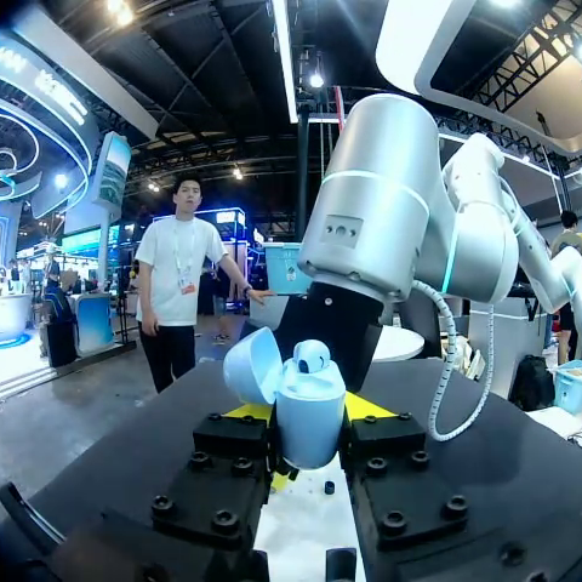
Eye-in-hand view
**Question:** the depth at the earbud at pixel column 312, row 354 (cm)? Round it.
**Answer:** Approximately 10 cm.

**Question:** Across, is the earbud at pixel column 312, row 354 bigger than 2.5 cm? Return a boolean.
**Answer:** False

